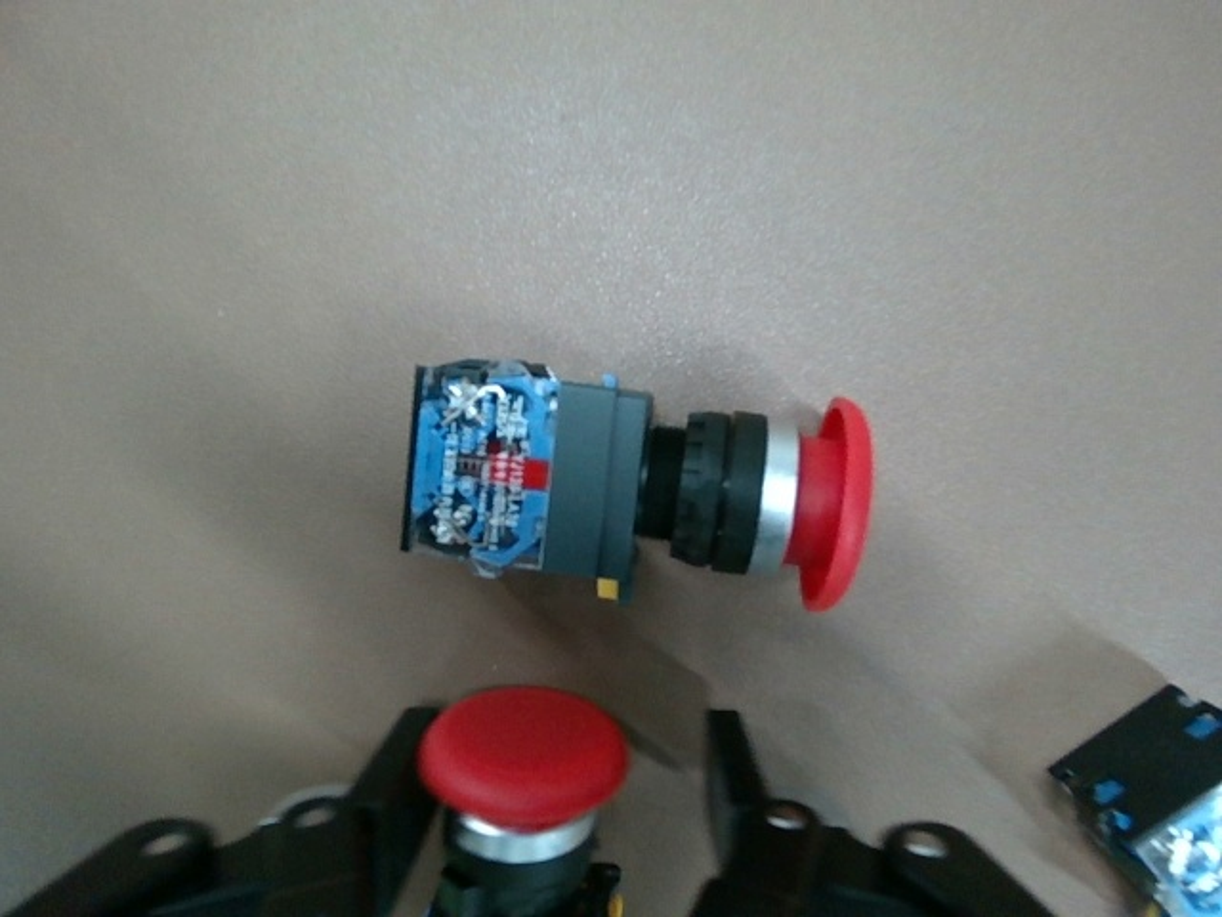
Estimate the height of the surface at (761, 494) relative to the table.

Its height is 3.0 centimetres.

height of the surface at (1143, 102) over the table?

Its height is 0.0 centimetres.

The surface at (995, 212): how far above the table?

It's 0.0 centimetres up.

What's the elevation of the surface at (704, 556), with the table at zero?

It's 2.6 centimetres up.

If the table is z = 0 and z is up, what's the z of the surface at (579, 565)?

Its height is 2.9 centimetres.

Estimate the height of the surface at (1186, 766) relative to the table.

It's 1.8 centimetres up.

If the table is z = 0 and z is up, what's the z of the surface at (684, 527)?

It's 2.8 centimetres up.

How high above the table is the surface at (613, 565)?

Its height is 2.8 centimetres.

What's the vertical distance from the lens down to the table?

It's 15.2 centimetres up.

